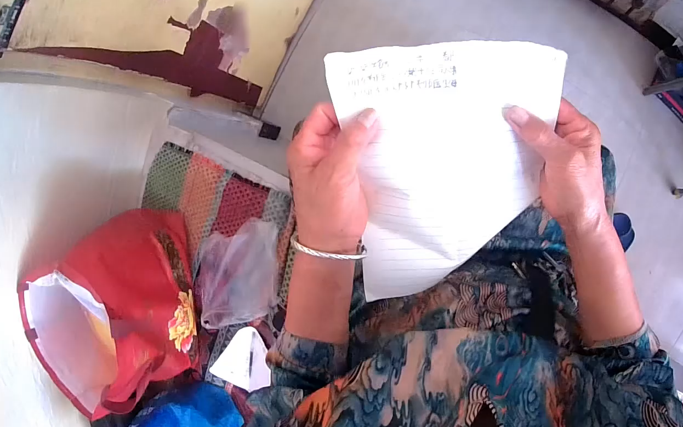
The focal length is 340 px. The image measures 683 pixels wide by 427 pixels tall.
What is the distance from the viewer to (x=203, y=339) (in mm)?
644

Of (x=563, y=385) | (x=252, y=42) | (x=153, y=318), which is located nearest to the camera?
(x=563, y=385)

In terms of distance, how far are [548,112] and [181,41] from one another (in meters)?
0.831

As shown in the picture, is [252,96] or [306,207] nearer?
[306,207]

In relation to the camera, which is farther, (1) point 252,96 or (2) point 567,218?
(1) point 252,96

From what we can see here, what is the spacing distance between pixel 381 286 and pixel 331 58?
0.213 meters

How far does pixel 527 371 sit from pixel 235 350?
1.816 feet

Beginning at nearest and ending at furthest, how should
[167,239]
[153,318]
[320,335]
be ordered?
1. [320,335]
2. [153,318]
3. [167,239]

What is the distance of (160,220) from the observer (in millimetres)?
588

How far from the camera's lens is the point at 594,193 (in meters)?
0.206

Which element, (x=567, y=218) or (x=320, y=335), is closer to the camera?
(x=567, y=218)

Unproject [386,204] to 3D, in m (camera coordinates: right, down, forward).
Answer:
(0.038, -0.008, 0.286)

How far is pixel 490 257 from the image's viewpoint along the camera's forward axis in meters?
0.423

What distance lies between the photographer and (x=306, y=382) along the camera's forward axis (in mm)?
294

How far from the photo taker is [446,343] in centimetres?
25.0

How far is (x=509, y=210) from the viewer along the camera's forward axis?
27.9cm

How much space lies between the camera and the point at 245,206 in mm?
603

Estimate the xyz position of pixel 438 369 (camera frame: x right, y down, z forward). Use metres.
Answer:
(0.073, 0.121, 0.234)

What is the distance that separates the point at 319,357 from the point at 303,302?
6.1 centimetres

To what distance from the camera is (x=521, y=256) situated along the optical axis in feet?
1.391

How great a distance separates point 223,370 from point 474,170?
1.963ft

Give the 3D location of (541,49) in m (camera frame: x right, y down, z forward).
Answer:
(0.138, -0.125, 0.191)

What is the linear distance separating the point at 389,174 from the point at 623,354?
0.908ft
